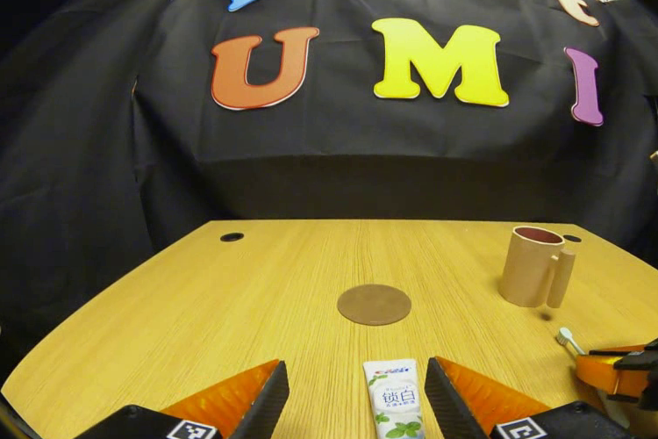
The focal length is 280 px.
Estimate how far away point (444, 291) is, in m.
0.356
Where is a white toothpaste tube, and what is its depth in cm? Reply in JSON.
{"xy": [399, 428], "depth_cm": 15.3}
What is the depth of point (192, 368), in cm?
20.9
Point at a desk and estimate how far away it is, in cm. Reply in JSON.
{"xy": [223, 306], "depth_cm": 31.3}
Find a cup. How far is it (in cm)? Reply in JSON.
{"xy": [535, 266], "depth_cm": 28.1}
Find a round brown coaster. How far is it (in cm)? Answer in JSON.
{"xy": [373, 305], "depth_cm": 32.6}
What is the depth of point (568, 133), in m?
0.533
